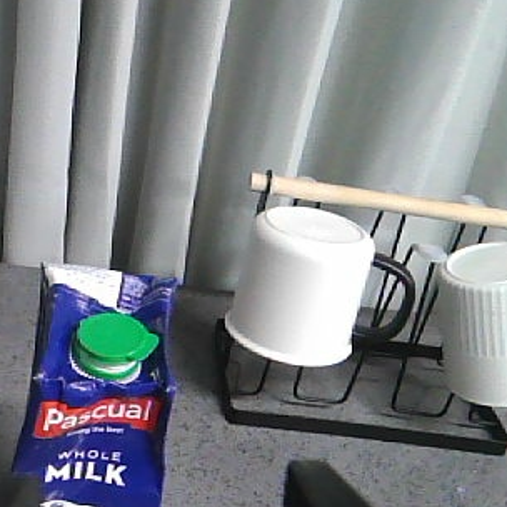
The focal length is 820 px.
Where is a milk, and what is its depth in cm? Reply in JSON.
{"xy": [99, 484], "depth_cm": 37.7}
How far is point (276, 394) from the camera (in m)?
0.667
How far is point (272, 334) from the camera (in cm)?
57.6
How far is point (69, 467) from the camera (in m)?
0.371
